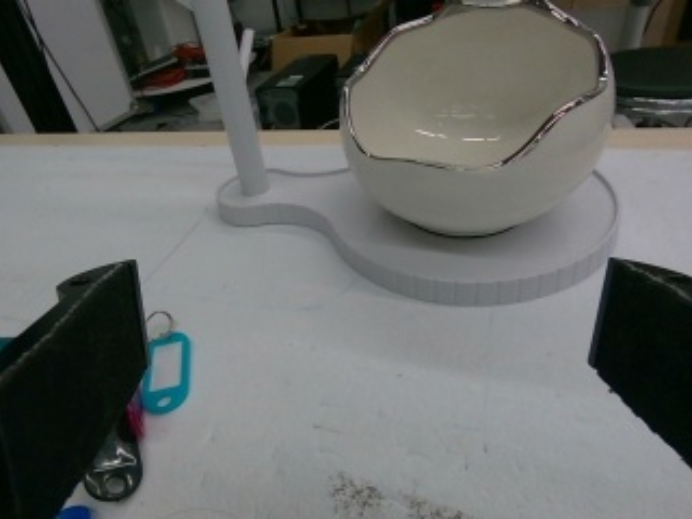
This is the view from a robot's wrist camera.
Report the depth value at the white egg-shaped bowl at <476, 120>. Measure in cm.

Close to 29 cm.

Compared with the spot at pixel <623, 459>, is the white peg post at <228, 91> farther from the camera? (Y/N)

Y

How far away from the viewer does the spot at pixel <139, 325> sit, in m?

0.09 m.

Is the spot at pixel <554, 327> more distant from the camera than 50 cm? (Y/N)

N

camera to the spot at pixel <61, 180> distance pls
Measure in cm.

Maybe 43 cm.

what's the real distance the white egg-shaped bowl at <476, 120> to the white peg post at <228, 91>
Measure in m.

Best guess: 0.15 m.

